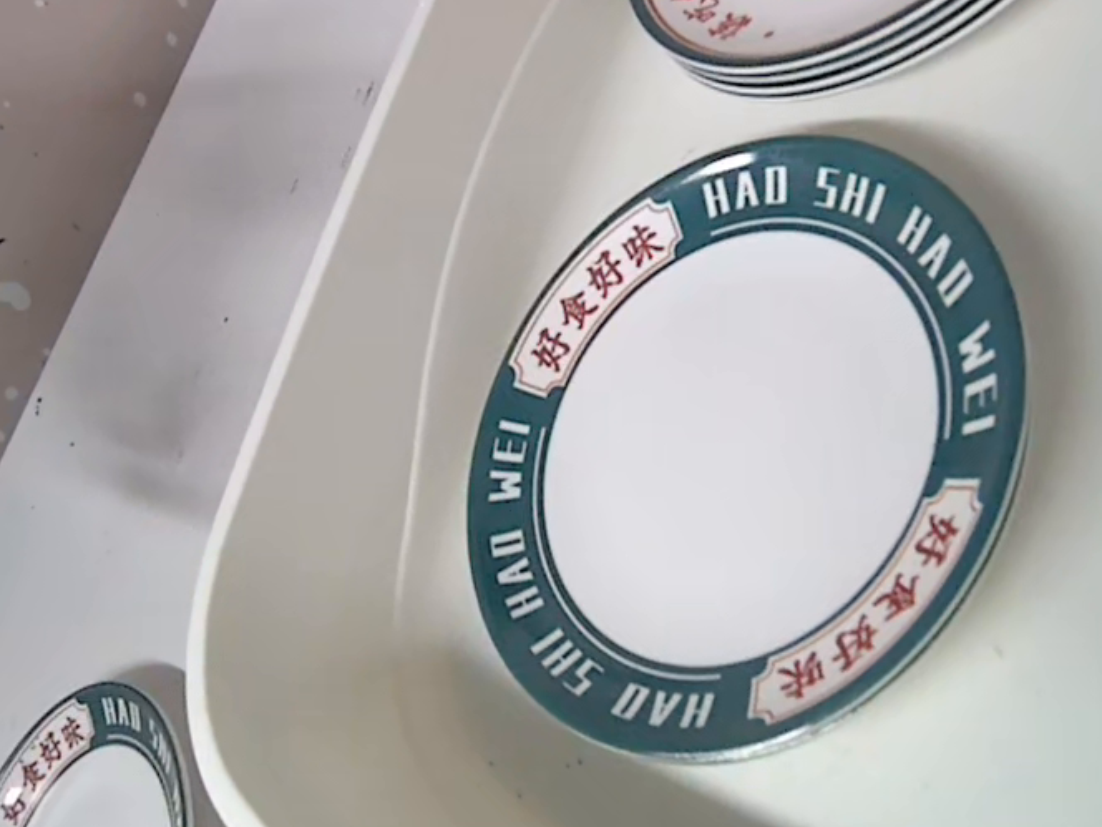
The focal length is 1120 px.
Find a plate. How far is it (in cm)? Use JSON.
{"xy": [754, 414], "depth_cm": 34.2}
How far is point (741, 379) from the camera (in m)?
0.350
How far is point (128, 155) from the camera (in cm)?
81.9
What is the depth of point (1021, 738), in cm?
26.3
